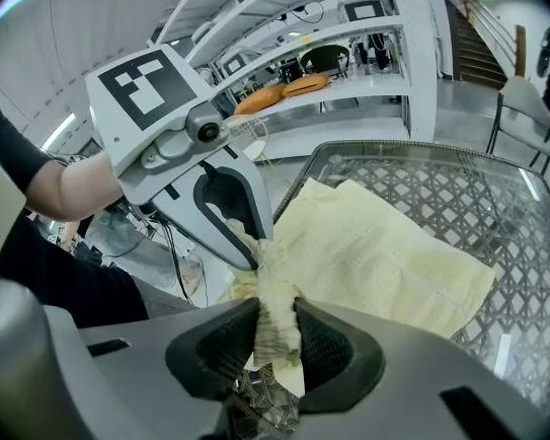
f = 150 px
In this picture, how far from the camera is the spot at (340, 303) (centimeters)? approximately 15.3 centimeters
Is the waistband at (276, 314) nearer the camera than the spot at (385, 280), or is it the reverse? the waistband at (276, 314)
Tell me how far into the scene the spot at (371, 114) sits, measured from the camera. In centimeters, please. approximately 123.9 centimeters
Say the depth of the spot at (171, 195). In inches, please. approximately 4.1 inches
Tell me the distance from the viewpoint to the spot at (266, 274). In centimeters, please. approximately 12.2 centimeters
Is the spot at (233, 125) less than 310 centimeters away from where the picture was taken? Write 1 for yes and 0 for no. 1
